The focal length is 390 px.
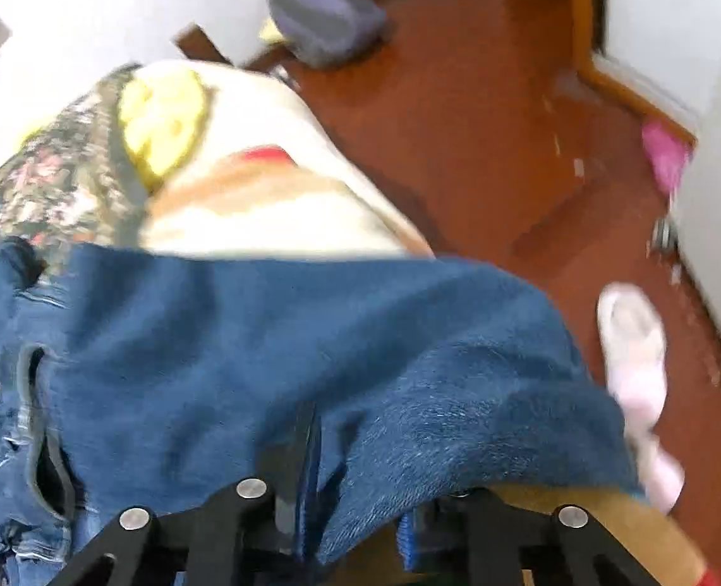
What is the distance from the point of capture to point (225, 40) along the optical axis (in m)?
1.202

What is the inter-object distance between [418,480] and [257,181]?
0.229 metres

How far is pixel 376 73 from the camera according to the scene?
1125 mm

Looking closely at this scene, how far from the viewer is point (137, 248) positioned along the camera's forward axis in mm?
216

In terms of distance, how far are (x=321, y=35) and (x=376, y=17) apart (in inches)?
7.98

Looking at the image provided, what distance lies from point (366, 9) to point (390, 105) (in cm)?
43.9

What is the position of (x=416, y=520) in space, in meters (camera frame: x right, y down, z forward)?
(0.011, 0.045, 0.067)

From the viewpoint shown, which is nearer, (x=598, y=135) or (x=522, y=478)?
(x=522, y=478)

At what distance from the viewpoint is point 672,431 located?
0.489 metres

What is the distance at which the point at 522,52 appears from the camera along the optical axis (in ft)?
3.201

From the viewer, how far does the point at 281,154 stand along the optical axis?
33.9cm

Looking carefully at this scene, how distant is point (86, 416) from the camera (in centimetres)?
11.7

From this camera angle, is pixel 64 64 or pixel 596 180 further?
pixel 64 64

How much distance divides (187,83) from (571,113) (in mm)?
900

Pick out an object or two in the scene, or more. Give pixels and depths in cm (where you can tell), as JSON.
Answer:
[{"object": "denim jacket", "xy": [284, 341]}, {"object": "purple bag", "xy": [321, 12], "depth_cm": 106.5}, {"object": "wooden floor", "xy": [473, 138], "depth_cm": 89.0}]

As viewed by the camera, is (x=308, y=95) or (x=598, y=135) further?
(x=308, y=95)

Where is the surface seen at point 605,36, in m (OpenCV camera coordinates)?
(0.628, -0.665, 0.683)

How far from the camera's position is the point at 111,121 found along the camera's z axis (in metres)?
0.363
